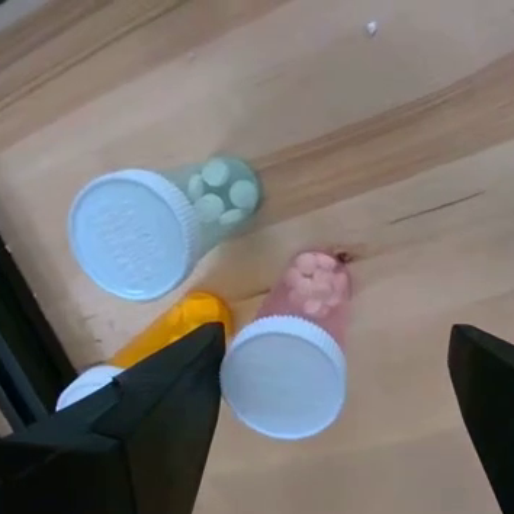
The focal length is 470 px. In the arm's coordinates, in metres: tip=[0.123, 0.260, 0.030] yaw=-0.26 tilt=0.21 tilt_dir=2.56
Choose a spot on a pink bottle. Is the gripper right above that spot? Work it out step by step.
Pink bottle: at (289, 349)
Spot straight below the gripper: (347, 347)
Error right in the image ≈ -0.008 m
Error up in the image ≈ 0.008 m
Image right, in the arm's axes = (cos(yaw), sin(yaw)) = (cos(-0.26), sin(-0.26)) = (0.966, -0.257)
Image up, in the arm's axes = (-sin(yaw), cos(yaw)) = (0.257, 0.966)
Move = error right × image right + error up × image up = -0.008 × (0.966, -0.257) + 0.008 × (0.257, 0.966) = (-0.006, 0.010) m
Goal = tip + move = (0.123, 0.260) + (-0.006, 0.010) = (0.117, 0.270) m
Distance to move = √((-0.006)² + 0.010²) = 0.012 m
Lined up (within 0.02 m)? 0.012 < 0.02, so yes
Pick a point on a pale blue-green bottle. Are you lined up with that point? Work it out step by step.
Pale blue-green bottle: at (163, 225)
Spot straight below the gripper: (347, 347)
Error right in the image ≈ -0.032 m
Error up in the image ≈ 0.032 m
Image right, in the arm's axes = (cos(yaw), sin(yaw)) = (cos(-0.26), sin(-0.26)) = (0.966, -0.257)
Image up, in the arm's axes = (-sin(yaw), cos(yaw)) = (0.257, 0.966)
Move = error right × image right + error up × image up = -0.032 × (0.966, -0.257) + 0.032 × (0.257, 0.966) = (-0.023, 0.039) m
Goal = tip + move = (0.123, 0.260) + (-0.023, 0.039) = (0.100, 0.299) m
Distance to move = √((-0.023)² + 0.039²) = 0.045 m
Lined up (within 0.02 m)? 0.045 ≥ 0.02, so no
